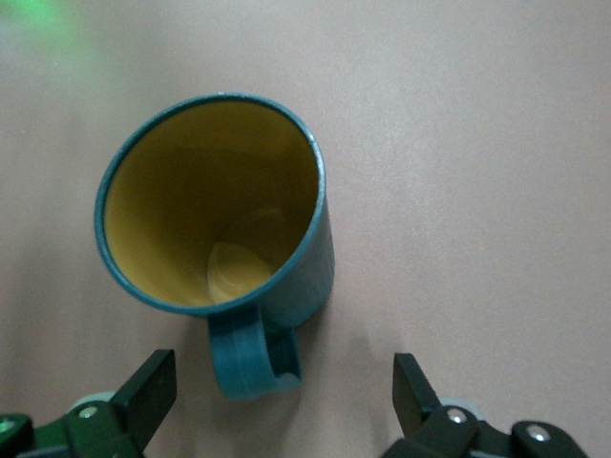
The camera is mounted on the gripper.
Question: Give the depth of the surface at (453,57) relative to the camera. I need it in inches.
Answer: 10.0

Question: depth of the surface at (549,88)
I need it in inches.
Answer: 9.3

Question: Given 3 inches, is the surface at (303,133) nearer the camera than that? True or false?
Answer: false

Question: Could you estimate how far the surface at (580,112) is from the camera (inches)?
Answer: 8.9

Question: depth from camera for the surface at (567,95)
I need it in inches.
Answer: 9.1

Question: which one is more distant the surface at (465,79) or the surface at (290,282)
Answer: surface at (465,79)

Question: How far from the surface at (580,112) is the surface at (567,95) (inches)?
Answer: 0.5

